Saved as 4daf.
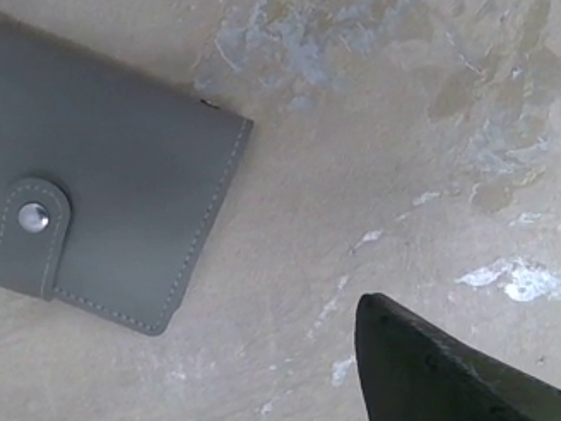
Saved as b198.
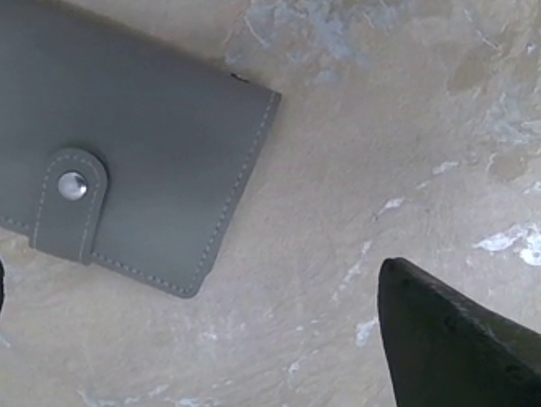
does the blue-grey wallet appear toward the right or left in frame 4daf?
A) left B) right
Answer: A) left
